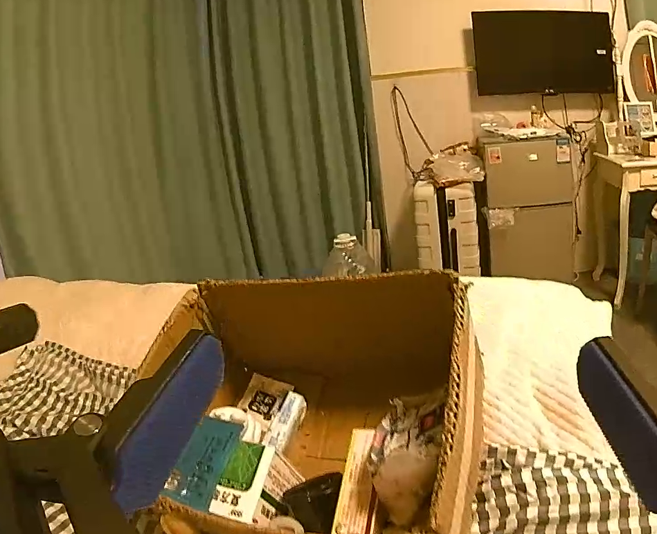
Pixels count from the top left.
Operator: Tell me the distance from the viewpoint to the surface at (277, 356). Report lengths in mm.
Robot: 447 mm.
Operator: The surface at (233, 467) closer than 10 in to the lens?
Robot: nope
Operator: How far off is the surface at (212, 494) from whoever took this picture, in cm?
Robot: Looks like 30.1 cm.
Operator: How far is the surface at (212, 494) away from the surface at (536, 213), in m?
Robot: Estimated: 1.681 m.
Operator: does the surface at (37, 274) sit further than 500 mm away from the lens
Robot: yep
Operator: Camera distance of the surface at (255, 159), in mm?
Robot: Close to 2291 mm.
